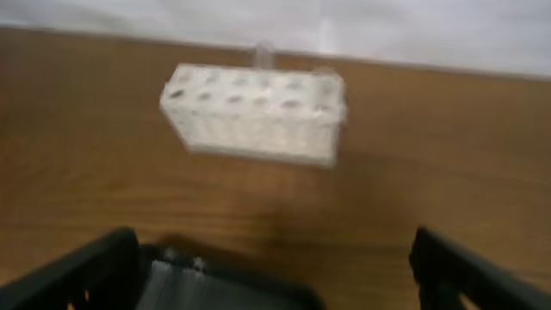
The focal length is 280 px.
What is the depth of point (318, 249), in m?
0.284
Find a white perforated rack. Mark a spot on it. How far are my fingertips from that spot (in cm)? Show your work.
Where the fingertips would meet: at (277, 241), depth ≈ 9.8 cm
White perforated rack: at (251, 112), depth ≈ 27.4 cm
Forward = object depth − fingertip depth = 27.4 − 9.8 = 17.6 cm
Right of the fingertips ≈ -2.4 cm
Down from the fingertips ≈ -7.3 cm
Straight-line distance = √(forward² + right² + down²) = √(17.6² + (-2.4)² + (-7.3)²) = 19.2 cm
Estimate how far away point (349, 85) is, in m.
0.397
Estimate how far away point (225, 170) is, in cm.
34.2
